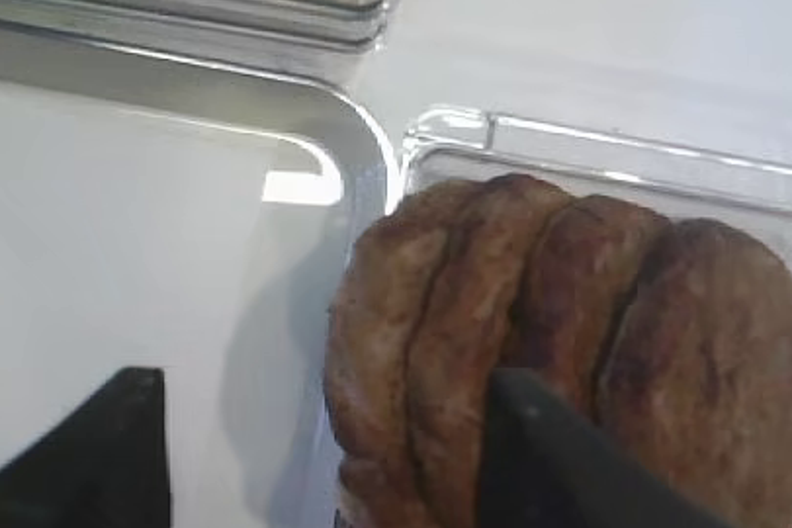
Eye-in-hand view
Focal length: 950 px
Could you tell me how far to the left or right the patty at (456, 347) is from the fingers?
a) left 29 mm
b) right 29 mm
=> b
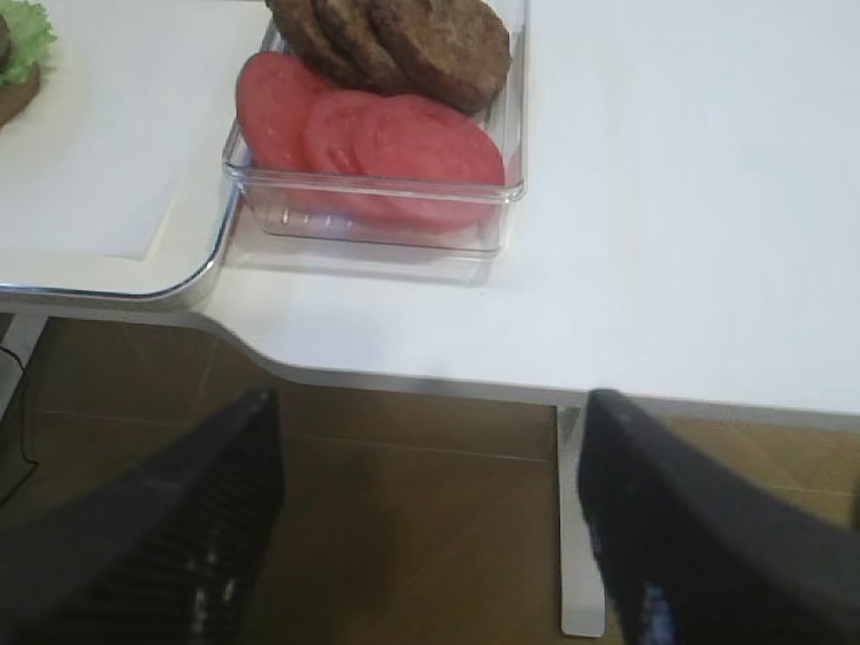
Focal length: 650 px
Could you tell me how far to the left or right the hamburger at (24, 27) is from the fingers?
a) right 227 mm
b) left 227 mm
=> b
